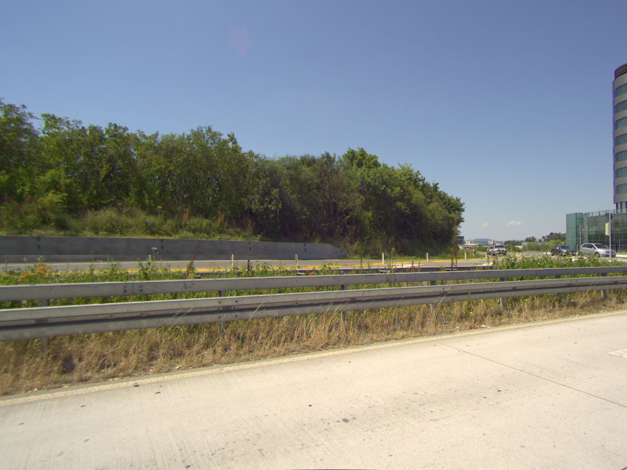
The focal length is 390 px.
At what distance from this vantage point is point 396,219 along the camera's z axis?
41.1m

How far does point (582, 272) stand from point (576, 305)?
5.62 ft

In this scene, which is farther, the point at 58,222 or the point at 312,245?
the point at 312,245

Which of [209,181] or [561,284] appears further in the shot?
[209,181]

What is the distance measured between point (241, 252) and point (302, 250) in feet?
16.5

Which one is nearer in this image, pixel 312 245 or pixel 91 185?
pixel 91 185

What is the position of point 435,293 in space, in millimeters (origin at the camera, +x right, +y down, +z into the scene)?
(2210, 1017, 6821)

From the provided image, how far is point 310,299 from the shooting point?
5876mm

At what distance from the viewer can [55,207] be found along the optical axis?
62.1ft

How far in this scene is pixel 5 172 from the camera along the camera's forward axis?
60.8 ft

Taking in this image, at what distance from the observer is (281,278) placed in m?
5.83

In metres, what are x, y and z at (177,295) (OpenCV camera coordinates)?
(-1.90, 0.81, 5.53)

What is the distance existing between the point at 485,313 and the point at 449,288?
947mm

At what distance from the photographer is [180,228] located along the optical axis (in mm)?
22280

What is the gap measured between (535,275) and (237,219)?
1946 cm

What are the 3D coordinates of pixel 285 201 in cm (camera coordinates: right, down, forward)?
(-194, -223, 2703)

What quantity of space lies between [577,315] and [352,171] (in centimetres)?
2662

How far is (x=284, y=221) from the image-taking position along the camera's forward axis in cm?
2668

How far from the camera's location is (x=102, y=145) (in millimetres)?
22095

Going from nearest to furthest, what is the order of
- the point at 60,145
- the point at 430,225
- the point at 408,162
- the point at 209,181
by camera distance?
the point at 60,145 < the point at 209,181 < the point at 408,162 < the point at 430,225

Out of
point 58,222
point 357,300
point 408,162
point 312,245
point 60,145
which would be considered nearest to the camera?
point 357,300

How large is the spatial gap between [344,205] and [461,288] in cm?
2555

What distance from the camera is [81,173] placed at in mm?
20966
